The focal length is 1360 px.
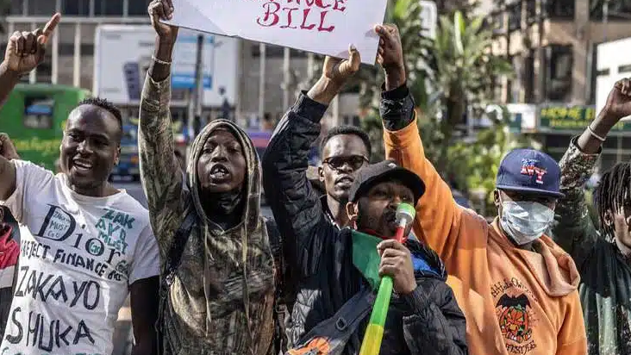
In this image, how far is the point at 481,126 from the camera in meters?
36.0

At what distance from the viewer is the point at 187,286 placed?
427 cm

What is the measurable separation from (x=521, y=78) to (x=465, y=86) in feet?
116

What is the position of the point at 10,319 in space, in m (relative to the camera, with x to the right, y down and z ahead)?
(-1.00, 0.47, 4.44)

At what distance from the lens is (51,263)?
4.43 m

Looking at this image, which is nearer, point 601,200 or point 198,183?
point 198,183

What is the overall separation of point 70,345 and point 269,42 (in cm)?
122

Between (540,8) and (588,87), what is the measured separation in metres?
3.90

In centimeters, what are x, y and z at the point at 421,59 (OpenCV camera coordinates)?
(211, -233, 2718)

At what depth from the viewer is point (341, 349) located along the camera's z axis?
3.90 m

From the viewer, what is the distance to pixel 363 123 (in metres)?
29.2

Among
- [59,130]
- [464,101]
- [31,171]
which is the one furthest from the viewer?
[59,130]

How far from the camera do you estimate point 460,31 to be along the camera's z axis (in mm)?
26440

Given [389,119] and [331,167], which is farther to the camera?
[331,167]

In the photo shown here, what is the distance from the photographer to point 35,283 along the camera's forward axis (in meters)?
4.42

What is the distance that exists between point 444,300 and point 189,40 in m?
39.0

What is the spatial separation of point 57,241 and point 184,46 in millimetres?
38009

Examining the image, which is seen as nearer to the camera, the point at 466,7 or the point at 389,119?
the point at 389,119

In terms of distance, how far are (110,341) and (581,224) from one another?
1.78 meters

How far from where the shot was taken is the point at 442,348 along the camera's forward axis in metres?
3.85

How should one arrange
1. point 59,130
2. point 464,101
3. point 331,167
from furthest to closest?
point 59,130 > point 464,101 > point 331,167

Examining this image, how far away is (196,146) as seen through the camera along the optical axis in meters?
4.38

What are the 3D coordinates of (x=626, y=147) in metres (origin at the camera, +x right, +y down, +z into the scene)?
(11.50, -1.10, 51.19)
